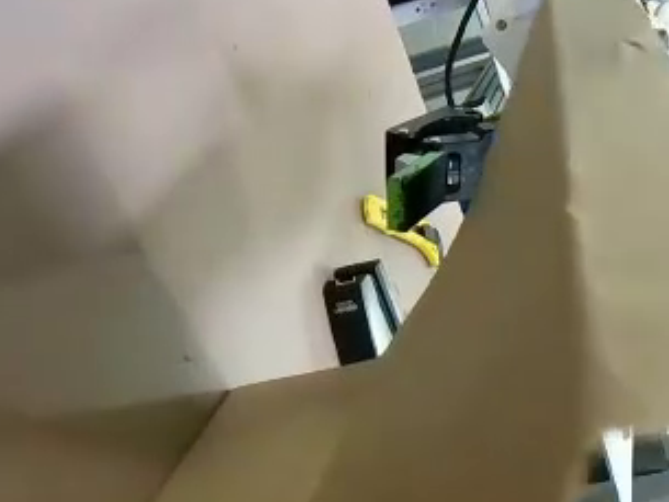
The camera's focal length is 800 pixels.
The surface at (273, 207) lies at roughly 46.7 cm from the camera.
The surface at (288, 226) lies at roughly 47.8 cm from the camera.
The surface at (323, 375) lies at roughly 36.5 cm from the camera.
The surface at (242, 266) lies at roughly 42.6 cm from the camera.
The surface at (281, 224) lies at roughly 47.2 cm from the camera.
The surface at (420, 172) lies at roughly 31.3 cm from the camera.
